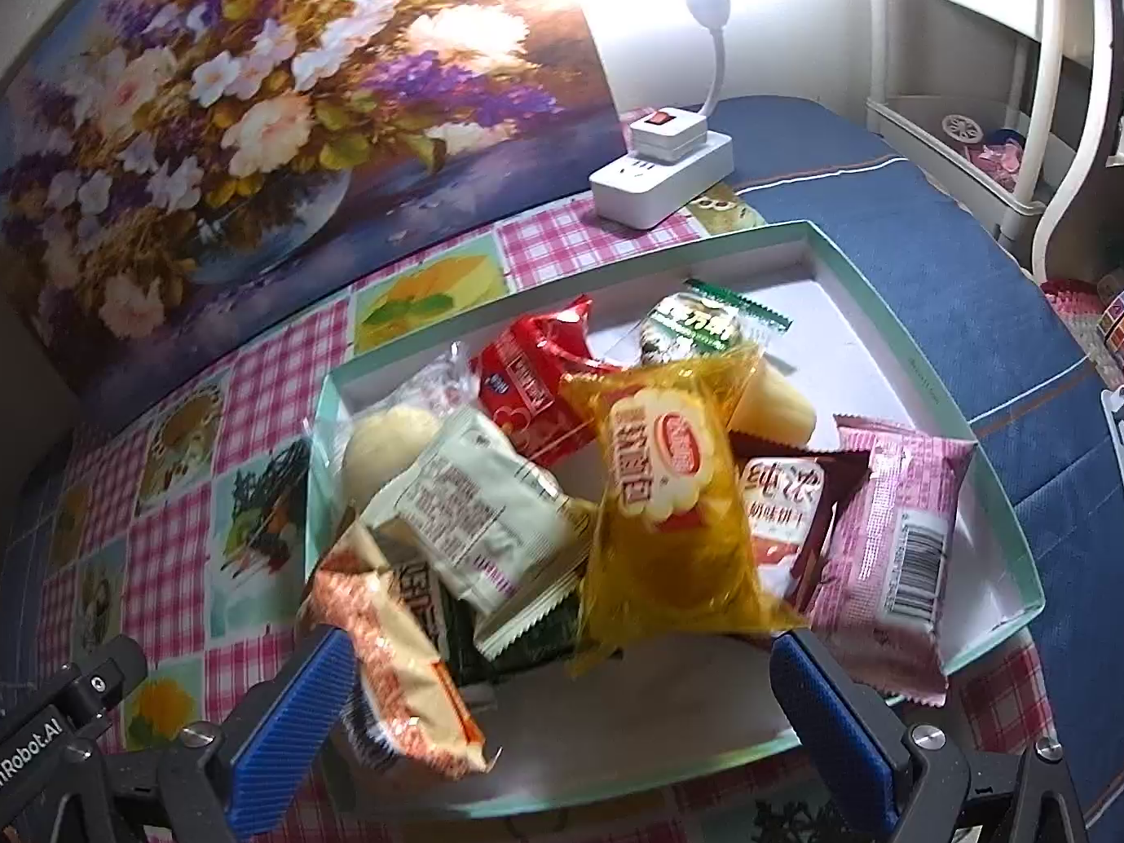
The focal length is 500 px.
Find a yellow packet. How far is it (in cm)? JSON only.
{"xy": [673, 549], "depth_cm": 12.9}
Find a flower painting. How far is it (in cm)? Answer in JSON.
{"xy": [284, 99], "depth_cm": 23.4}
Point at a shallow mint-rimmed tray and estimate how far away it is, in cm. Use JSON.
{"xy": [687, 707], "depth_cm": 16.8}
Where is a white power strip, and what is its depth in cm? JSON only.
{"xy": [637, 191], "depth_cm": 27.0}
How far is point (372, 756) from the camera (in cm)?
12.9
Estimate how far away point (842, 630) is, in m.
0.140
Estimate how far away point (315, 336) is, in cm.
33.2
